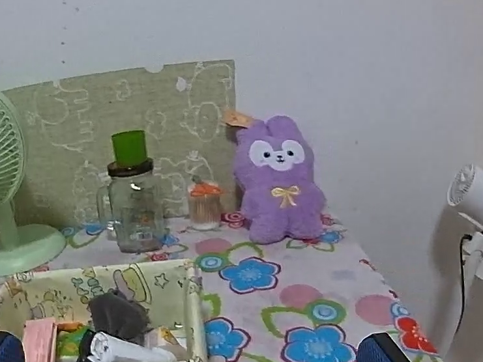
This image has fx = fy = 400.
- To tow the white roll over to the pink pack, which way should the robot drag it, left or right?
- Left
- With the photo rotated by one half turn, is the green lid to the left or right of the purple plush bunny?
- Right
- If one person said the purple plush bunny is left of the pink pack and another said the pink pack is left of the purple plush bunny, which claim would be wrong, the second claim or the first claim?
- The first claim
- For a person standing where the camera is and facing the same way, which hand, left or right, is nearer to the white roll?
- Left
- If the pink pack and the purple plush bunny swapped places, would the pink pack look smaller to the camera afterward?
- Yes
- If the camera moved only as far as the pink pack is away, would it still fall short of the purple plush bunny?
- Yes
